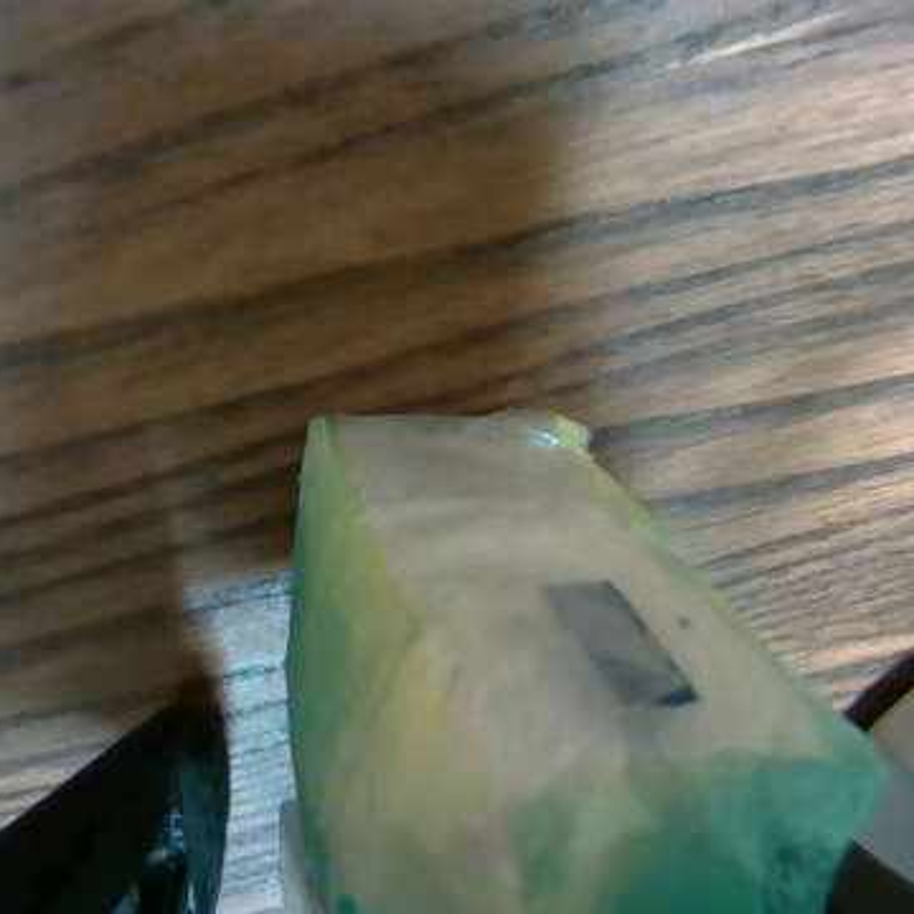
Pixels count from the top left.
Please report the distance between the fingertips and the mint-green packet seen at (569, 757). A rough figure will do.
Answer: around 2 inches
